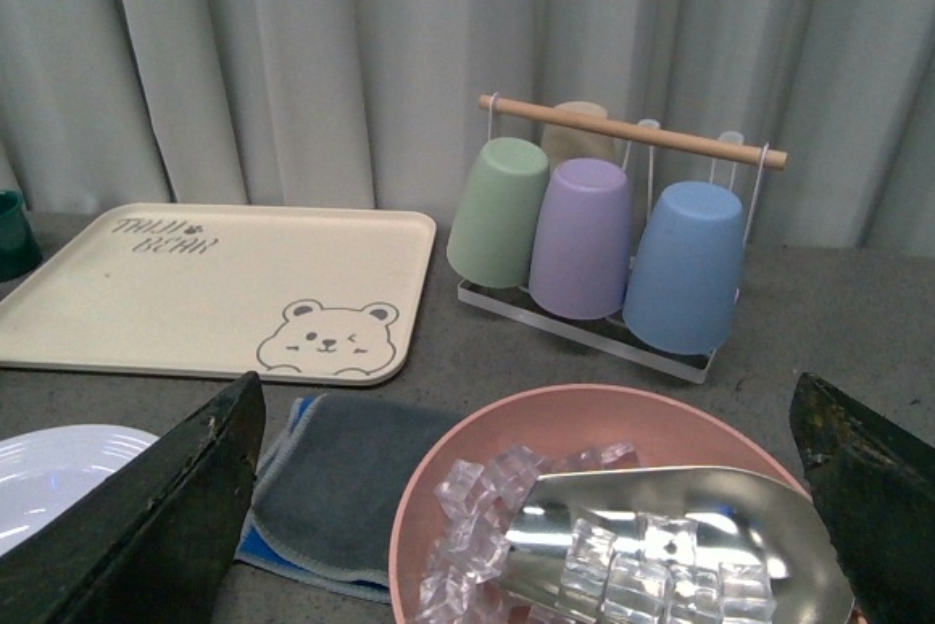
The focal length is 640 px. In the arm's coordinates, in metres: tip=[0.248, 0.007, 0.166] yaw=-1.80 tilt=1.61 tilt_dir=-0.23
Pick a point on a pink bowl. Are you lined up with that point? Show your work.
Pink bowl: pixel (511, 439)
Spot straight below the gripper: below the picture
Error right in the picture ≈ 0.015 m
Error up in the picture ≈ 0.188 m
Picture right, in the arm's axes = (cos(yaw), sin(yaw)) = (cos(-1.80), sin(-1.80)) = (-0.227, -0.974)
Picture up, in the arm's axes = (-sin(yaw), cos(yaw)) = (0.974, -0.227)
Move = error right × picture right + error up × picture up = 0.015 × (-0.227, -0.974) + 0.188 × (0.974, -0.227) = (0.180, -0.057) m
Goal = tip + move = (0.248, 0.007) + (0.180, -0.057) = (0.428, -0.050) m
Distance to move = √(0.180² + (-0.057)²) = 0.189 m
Lined up (within 0.02 m)? 0.189 ≥ 0.02, so no
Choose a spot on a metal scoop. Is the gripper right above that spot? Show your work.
Metal scoop: pixel (687, 544)
Spot straight below the gripper: below the picture
Error right in the picture ≈ 0.088 m
Error up in the picture ≈ 0.112 m
Picture right, in the arm's axes = (cos(yaw), sin(yaw)) = (cos(-1.80), sin(-1.80)) = (-0.227, -0.974)
Picture up, in the arm's axes = (-sin(yaw), cos(yaw)) = (0.974, -0.227)
Move = error right × picture right + error up × picture up = 0.088 × (-0.227, -0.974) + 0.112 × (0.974, -0.227) = (0.089, -0.111) m
Goal = tip + move = (0.248, 0.007) + (0.089, -0.111) = (0.337, -0.104) m
Distance to move = √(0.089² + (-0.111)²) = 0.142 m
Lined up (within 0.02 m)? 0.142 ≥ 0.02, so no
